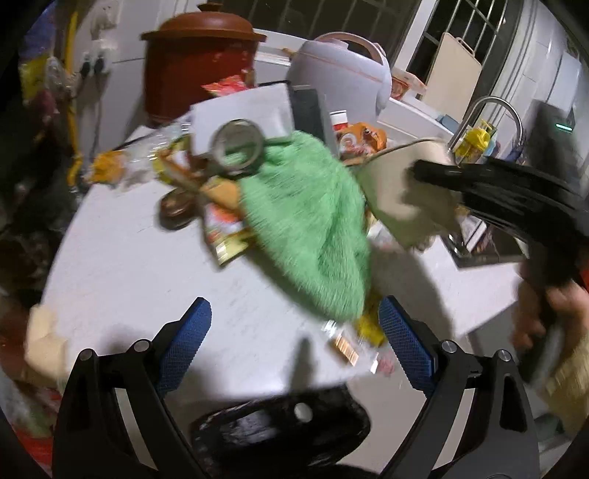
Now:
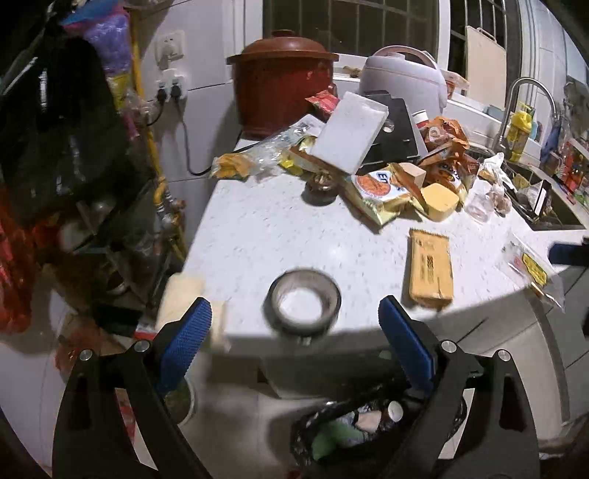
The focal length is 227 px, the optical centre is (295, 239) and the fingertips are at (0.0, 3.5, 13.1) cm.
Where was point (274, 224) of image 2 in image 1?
[120, 251]
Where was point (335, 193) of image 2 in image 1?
[190, 216]
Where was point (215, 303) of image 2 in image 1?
[58, 341]
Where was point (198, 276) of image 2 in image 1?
[50, 308]
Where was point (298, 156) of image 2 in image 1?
[165, 163]
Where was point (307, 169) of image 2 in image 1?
[175, 178]
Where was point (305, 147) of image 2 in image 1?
[177, 150]
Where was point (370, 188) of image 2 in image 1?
[223, 213]
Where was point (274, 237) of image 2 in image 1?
[115, 268]
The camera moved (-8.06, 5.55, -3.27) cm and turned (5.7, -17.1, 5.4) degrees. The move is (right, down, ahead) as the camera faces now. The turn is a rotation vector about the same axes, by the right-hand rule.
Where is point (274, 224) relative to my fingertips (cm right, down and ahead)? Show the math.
In image 1: (120, 251)
Lens distortion: too large to triangulate
Depth ≈ 22.6 cm
Right of the camera = (x - centre x) * depth / focal length = (274 - 295) * 22.6 / 227 = -2.1 cm
Down from the camera = (y - centre y) * depth / focal length = (224 - 239) * 22.6 / 227 = -1.5 cm
From the fingertips = (right, down, depth) - fingertips = (-2.1, -1.5, 22.6) - (0.0, 3.5, 13.1) = (-2.1, -5.0, 9.5) cm
If I closed now, would that point be between the fingertips? no
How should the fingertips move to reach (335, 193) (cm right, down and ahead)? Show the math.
In image 1: (190, 216)
Lens distortion: too large to triangulate
Depth ≈ 24.5 cm
Right of the camera = (x - centre x) * depth / focal length = (335 - 295) * 24.5 / 227 = 4.3 cm
Down from the camera = (y - centre y) * depth / focal length = (193 - 239) * 24.5 / 227 = -5.0 cm
From the fingertips = (right, down, depth) - fingertips = (4.3, -5.0, 24.5) - (0.0, 3.5, 13.1) = (4.3, -8.5, 11.4) cm
If I closed now, would that point be between the fingertips? no
